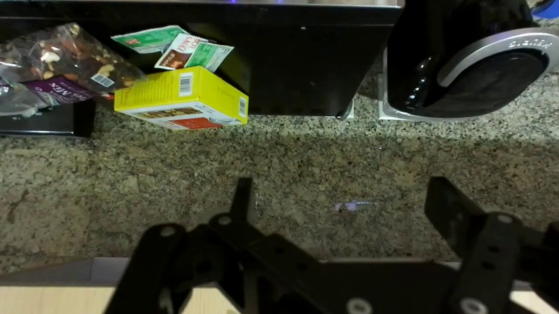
depth to the speckled stone wall near <323, 161> = 0.761 m
farther-by the spot at <339, 244> vs the spot at <293, 288> = 0.649 m
depth at the spot at <317, 276> = 0.081 m
more distant: the spot at <505, 221> or the spot at <121, 134> = the spot at <121, 134>
direct distance the spot at <121, 134>–the speckled stone wall near <323, 161> = 0.495 m
the spot at <143, 166> camera range = 0.767 m
measured distance the spot at <339, 244> to the spot at <288, 203> = 0.149 m
